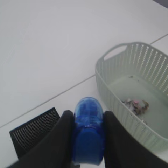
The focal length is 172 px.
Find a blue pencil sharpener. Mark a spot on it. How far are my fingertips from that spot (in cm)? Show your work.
Where the fingertips would meet: pixel (88, 123), depth ≈ 12.0 cm
Blue pencil sharpener: pixel (87, 137), depth ≈ 9.3 cm
Ahead = object depth - fingertip depth = 9.3 - 12.0 = -2.7 cm
Right of the fingertips ≈ -0.1 cm
Down from the fingertips ≈ 0.0 cm
Straight-line distance = √(ahead² + right² + down²) = √((-2.7)² + (-0.1)² + 0.0²) = 2.7 cm
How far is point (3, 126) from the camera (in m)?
0.366
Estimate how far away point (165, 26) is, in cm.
58.7
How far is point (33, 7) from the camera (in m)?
0.670
